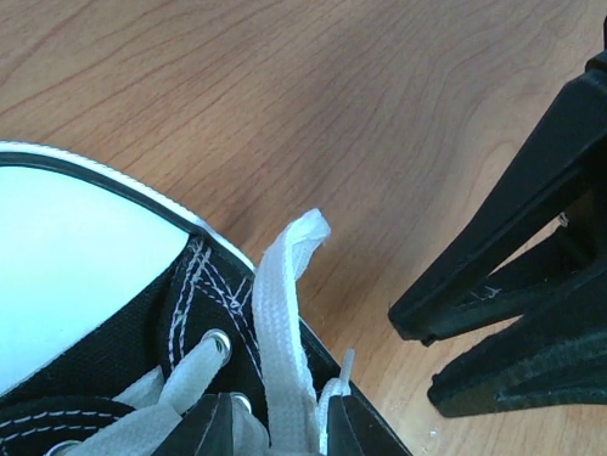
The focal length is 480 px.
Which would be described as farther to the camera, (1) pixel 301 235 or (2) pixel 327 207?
(2) pixel 327 207

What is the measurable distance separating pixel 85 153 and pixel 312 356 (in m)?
0.096

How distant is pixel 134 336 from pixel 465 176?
17.6 centimetres

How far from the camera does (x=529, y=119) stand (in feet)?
0.884

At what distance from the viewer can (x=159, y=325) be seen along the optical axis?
0.346 feet

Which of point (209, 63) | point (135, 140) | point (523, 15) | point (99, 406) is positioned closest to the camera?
point (99, 406)

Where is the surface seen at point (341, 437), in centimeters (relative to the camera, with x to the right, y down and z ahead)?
(0.6, 3.3, 7.4)

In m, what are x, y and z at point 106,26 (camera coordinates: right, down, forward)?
(-0.071, -0.073, 0.170)

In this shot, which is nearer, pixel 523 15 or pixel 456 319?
pixel 456 319

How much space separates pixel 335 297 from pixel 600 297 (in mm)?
91

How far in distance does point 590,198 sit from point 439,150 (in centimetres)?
10.9

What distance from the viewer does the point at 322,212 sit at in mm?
184

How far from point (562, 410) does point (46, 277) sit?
0.209 metres

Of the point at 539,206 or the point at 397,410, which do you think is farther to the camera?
the point at 397,410

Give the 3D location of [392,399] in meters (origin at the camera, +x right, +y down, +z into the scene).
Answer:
(0.032, 0.061, 0.169)

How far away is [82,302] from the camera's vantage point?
0.099 meters

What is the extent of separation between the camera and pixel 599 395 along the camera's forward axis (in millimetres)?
115

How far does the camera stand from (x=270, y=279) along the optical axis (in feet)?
0.335

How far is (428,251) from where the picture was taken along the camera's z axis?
0.202 m

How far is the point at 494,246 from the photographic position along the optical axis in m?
0.119

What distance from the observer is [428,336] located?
5.48 inches

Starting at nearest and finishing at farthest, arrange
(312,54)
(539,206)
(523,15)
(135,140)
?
(539,206)
(135,140)
(312,54)
(523,15)

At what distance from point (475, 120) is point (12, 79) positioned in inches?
8.05
